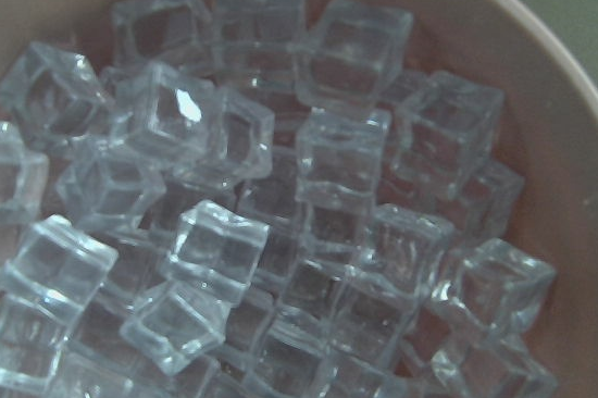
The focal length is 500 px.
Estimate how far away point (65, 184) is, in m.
0.14
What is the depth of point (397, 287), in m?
0.14
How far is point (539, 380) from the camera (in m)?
0.14
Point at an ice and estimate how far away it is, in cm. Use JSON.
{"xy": [351, 52], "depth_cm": 12.7}
